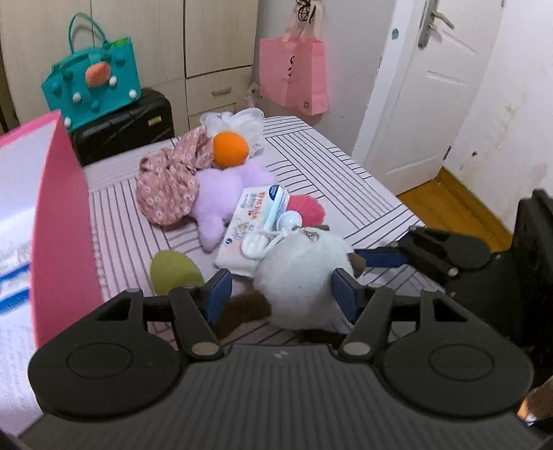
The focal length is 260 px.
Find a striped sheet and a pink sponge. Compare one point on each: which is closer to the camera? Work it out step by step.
Striped sheet: pixel (363, 213), depth ≈ 29.3 cm
Pink sponge: pixel (311, 213), depth ≈ 23.5 cm
Depths: 23.5 < 29.3
Answer: pink sponge
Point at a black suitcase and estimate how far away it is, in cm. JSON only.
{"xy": [144, 122], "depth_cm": 71.6}
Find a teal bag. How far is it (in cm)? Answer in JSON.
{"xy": [95, 81], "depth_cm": 51.1}
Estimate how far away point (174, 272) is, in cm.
17.6
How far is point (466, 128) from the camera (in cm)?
119.8
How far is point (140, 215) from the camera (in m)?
0.247
